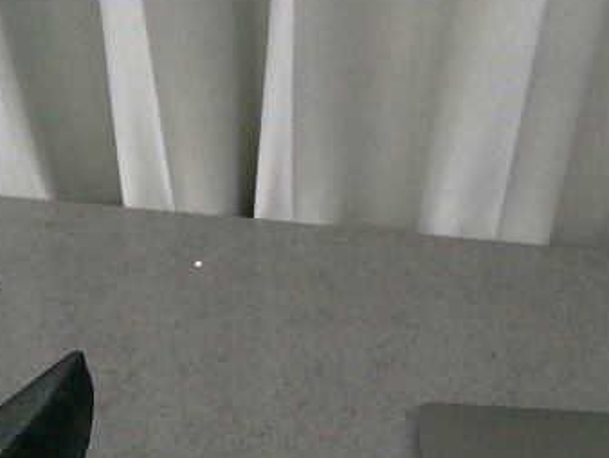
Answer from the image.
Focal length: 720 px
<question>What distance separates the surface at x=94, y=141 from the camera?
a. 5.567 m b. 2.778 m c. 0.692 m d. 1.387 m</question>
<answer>c</answer>
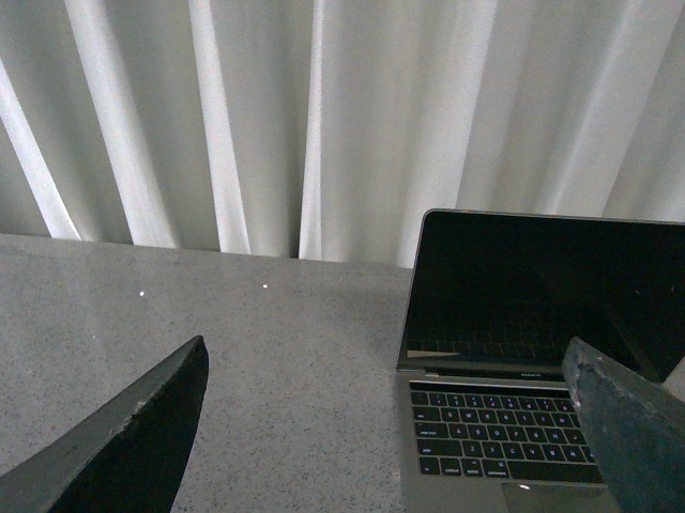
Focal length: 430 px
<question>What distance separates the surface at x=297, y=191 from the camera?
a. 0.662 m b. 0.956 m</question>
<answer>a</answer>
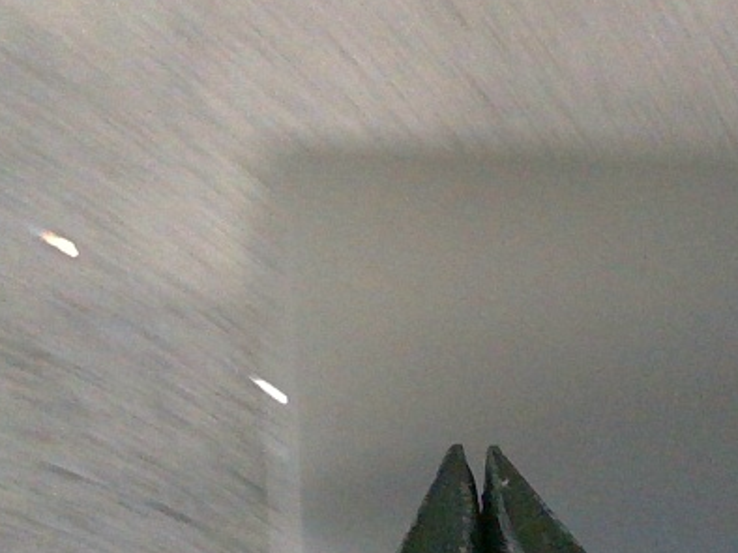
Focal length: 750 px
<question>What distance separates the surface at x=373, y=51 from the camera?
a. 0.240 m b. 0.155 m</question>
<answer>a</answer>
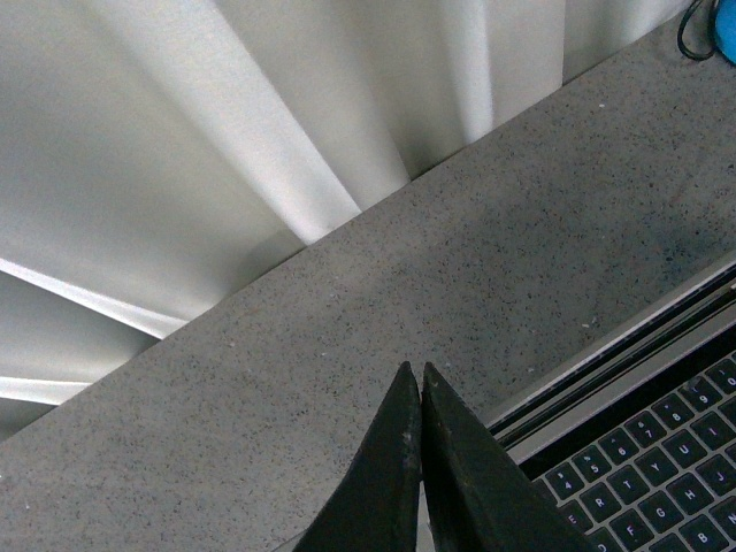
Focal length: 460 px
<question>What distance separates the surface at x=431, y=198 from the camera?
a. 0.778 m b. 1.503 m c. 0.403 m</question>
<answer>c</answer>
